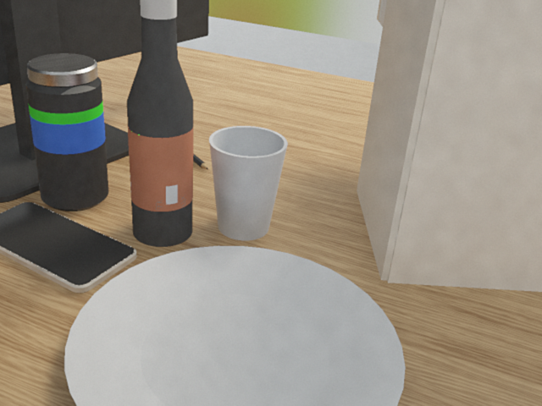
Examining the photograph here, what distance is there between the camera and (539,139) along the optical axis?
49.7 cm

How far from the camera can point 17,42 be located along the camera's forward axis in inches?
25.26

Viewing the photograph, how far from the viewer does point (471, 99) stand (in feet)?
1.57

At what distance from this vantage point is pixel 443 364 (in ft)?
1.57

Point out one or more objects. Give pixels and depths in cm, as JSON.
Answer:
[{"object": "plate", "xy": [233, 336], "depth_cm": 48.1}, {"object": "bottle", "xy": [160, 134], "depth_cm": 53.1}, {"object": "phone", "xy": [54, 246], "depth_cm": 56.2}]

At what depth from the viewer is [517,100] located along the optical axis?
0.48 metres

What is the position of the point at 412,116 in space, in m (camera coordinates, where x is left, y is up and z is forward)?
(-0.113, 0.069, 0.491)

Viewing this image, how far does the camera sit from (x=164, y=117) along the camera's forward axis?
524 millimetres

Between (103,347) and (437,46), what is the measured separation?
0.33 metres

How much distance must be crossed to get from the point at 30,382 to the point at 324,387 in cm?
21.0

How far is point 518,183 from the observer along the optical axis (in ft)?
1.69

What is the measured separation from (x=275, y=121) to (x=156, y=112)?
39.1 cm

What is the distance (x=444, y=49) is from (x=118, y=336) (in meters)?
0.33

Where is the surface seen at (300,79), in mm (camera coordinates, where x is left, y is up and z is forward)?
(-51, 216, 1073)

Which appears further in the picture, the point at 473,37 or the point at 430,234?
the point at 430,234

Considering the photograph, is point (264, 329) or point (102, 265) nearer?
point (264, 329)

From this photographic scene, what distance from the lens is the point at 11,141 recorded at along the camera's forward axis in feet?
2.46

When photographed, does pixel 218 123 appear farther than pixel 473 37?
Yes
